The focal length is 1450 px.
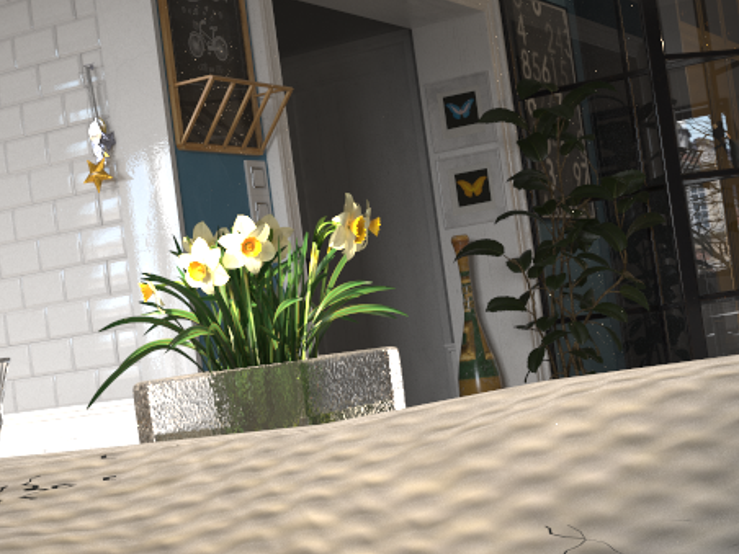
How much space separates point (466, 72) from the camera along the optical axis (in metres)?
7.26

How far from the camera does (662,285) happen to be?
6941mm

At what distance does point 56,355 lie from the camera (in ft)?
16.9

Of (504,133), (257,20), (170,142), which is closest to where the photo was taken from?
(170,142)

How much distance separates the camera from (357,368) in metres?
1.58

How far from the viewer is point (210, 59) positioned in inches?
203

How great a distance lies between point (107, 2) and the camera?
4.99 m

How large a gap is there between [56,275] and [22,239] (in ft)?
0.66

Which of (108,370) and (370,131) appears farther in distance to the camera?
(370,131)

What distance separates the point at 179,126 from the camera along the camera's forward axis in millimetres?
4925

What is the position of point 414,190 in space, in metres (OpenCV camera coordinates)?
(0.24, -0.47, 7.84)

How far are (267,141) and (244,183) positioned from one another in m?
0.19

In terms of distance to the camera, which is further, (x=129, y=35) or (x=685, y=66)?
(x=685, y=66)

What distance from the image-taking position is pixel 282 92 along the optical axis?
5485mm

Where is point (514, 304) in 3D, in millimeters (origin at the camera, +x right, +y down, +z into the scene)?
(645, 124, 6423)

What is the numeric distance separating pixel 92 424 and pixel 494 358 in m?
2.49

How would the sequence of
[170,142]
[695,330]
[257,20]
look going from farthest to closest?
[695,330]
[257,20]
[170,142]

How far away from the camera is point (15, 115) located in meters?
5.21

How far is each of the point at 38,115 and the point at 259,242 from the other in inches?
150

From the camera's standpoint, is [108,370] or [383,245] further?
[383,245]

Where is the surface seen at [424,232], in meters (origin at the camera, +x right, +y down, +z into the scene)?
(0.30, -0.24, 7.82)

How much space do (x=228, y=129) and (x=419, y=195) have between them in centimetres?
275

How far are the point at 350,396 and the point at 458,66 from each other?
19.2 feet
